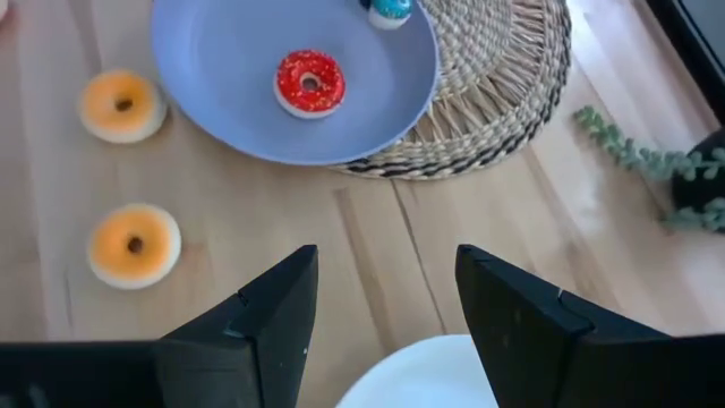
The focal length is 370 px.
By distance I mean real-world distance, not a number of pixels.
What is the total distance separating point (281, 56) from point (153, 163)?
11.9cm

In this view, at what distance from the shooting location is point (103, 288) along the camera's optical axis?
21.3 centimetres

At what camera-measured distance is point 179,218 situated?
0.764 feet

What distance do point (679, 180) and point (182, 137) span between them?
0.402 m

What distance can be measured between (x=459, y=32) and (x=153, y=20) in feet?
0.802

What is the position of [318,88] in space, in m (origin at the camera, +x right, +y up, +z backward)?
(-0.029, 0.079, -0.255)

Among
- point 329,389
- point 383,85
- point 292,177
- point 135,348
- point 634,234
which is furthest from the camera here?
point 634,234

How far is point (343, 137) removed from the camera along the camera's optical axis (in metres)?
0.253

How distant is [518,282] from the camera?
7.9cm

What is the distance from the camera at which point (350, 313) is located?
0.784 feet

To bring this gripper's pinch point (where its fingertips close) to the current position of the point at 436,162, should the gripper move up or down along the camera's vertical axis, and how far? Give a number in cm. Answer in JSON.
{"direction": "up", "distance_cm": 4.9}

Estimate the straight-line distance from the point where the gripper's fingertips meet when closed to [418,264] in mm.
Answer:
155

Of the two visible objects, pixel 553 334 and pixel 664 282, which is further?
pixel 664 282

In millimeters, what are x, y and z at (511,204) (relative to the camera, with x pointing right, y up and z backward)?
(119, -2, -290)

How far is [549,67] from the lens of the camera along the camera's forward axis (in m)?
0.338

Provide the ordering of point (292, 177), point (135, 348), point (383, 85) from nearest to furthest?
1. point (135, 348)
2. point (292, 177)
3. point (383, 85)

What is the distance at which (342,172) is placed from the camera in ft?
0.872

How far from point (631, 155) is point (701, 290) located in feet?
0.413

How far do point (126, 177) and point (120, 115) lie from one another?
39 mm

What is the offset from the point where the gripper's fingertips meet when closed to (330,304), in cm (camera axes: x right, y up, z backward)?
(-3.0, -4.8, -12.9)

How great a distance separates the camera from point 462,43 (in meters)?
0.324

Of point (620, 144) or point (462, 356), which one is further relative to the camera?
point (620, 144)

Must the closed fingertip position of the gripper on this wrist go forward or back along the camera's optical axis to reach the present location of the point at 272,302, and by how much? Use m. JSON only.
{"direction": "back", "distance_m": 0.039}

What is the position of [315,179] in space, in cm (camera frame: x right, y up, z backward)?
(-3.2, 1.6, -26.0)

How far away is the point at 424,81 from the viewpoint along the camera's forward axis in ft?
0.910

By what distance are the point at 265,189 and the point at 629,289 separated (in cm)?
29.3

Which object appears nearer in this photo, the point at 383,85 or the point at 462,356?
the point at 462,356
